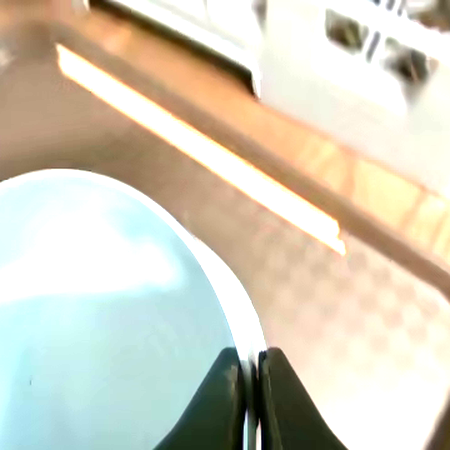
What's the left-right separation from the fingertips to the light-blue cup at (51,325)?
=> left: 2.8 inches
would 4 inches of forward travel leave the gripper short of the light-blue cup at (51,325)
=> no
